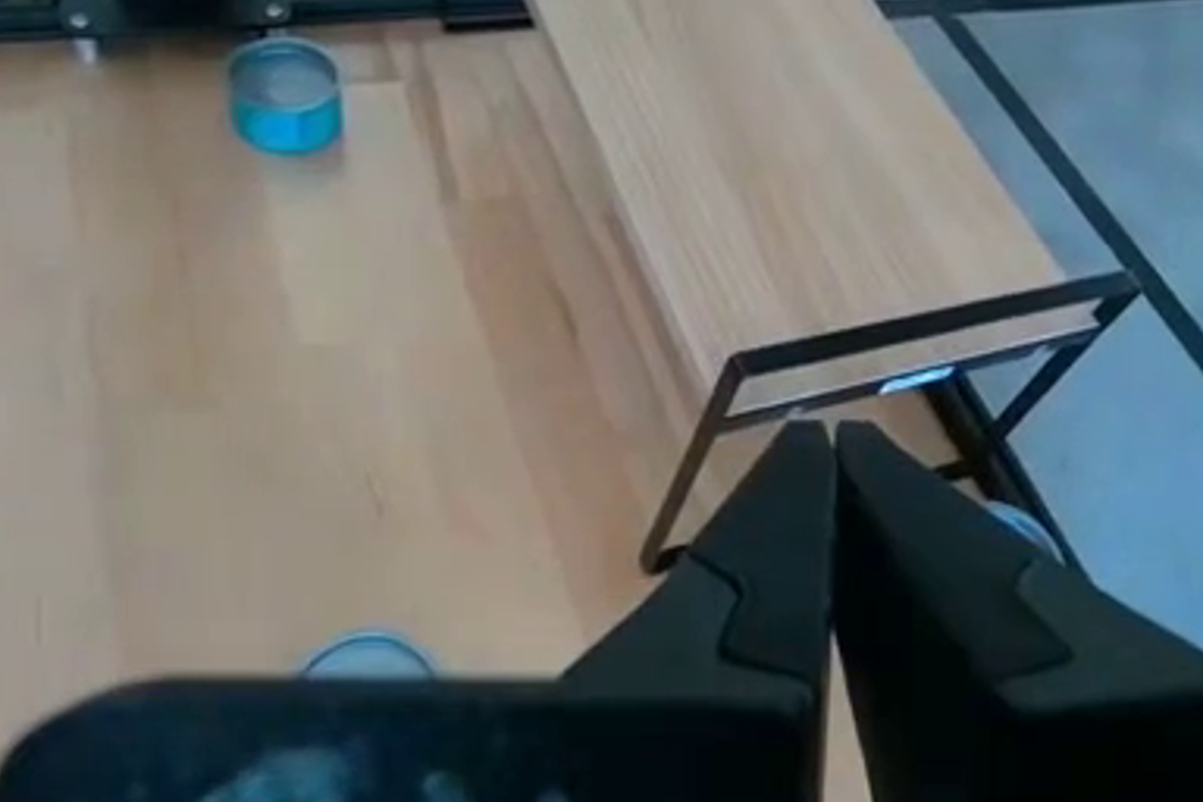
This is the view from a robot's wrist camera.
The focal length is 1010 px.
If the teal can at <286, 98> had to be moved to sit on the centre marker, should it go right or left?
Right.
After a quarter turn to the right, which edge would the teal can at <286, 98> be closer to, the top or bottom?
Top.
